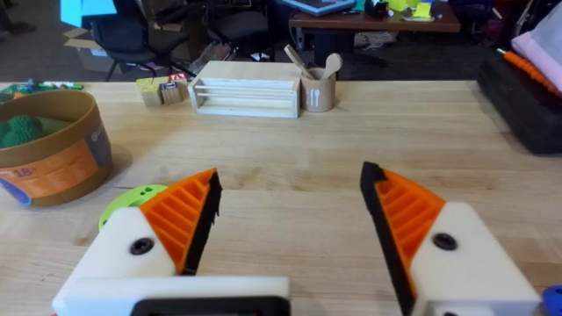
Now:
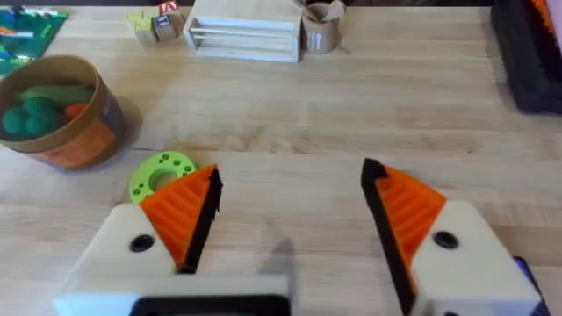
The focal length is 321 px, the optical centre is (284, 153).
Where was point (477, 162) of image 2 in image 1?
[500, 198]
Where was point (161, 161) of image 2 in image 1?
[142, 193]
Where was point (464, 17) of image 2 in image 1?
[454, 87]
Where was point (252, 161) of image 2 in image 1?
[246, 198]
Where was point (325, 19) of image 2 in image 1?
[322, 78]
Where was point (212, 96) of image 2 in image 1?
[209, 144]
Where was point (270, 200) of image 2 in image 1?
[264, 236]
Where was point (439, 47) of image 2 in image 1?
[434, 107]
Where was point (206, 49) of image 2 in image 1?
[208, 107]
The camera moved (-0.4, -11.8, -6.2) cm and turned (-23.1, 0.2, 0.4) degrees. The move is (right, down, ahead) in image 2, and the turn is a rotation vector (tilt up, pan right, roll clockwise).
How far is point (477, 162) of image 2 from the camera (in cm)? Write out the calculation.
In image 1: (500, 198)
Lens distortion: small
With the camera's turn undone = (500, 198) rotated by (23.1, -0.2, -0.4) degrees = (504, 65)
Shift in y = 65 - 162 = -97 px
Pixels from centre = 65 - 153 = -88 px
Depth = (focal length × move down - pixels from centre × move ahead) / shift = (321 × (-11.8) - (-88) × (-6.2)) / (-97) = (-3787.8 - 545.6) / (-97) = -4333.4 / (-97) = 44.7 cm
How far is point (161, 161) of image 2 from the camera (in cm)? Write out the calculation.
In image 1: (142, 193)
Lens distortion: small
With the camera's turn undone = (142, 193) rotated by (23.1, -0.2, -0.4) degrees = (136, 62)
Shift in y = 62 - 161 = -99 px
Pixels from centre = 62 - 153 = -91 px
Depth = (focal length × move down - pixels from centre × move ahead) / shift = (321 × (-11.8) - (-91) × (-6.2)) / (-99) = (-3787.8 - 564.2) / (-99) = -4352 / (-99) = 44.0 cm
